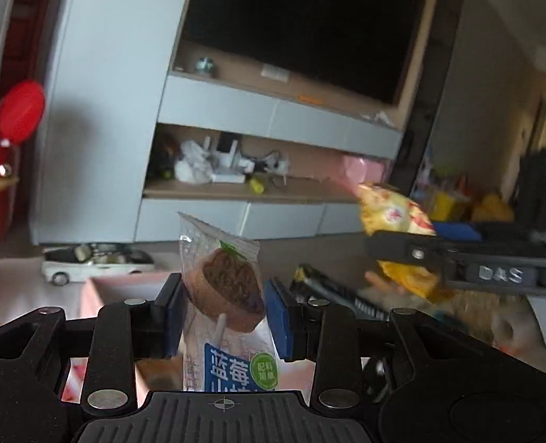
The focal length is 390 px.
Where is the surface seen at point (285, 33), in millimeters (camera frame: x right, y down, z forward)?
(83, -935, 1804)

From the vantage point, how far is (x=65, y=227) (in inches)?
58.16

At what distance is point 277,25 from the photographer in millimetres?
1756

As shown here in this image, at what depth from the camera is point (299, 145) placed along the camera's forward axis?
2376 millimetres

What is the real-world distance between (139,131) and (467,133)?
10.416 feet

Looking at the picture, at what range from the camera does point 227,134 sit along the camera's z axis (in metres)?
2.111

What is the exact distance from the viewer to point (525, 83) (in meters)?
4.105

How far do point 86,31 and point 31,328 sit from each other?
1.445 m

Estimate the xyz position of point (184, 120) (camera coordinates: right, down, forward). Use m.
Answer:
(-0.371, -0.427, 1.594)

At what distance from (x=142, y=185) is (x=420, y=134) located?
7.016 ft

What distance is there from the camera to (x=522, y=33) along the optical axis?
3.535m

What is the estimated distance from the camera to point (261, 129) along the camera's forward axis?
73.46 inches

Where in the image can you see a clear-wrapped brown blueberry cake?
(224, 290)

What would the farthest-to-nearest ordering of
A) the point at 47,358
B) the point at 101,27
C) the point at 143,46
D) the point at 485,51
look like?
the point at 485,51
the point at 143,46
the point at 101,27
the point at 47,358

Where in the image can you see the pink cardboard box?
(117, 290)

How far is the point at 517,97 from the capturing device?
4038 millimetres

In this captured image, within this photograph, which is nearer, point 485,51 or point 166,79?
point 166,79

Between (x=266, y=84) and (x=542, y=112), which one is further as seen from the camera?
(x=542, y=112)

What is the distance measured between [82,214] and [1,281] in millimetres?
1182
